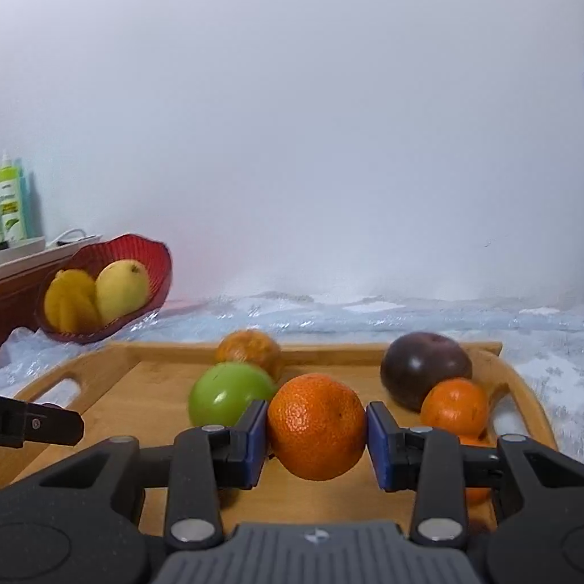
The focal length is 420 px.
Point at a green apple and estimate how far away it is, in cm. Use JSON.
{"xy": [226, 389], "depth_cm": 23.6}
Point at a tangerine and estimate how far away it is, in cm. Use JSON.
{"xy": [315, 417], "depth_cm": 12.5}
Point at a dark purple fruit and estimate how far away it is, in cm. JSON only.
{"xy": [419, 361], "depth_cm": 27.5}
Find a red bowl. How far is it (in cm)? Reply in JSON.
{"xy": [91, 258], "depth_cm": 61.9}
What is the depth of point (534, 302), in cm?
62.1
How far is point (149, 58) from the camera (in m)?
0.64
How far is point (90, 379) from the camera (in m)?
0.33
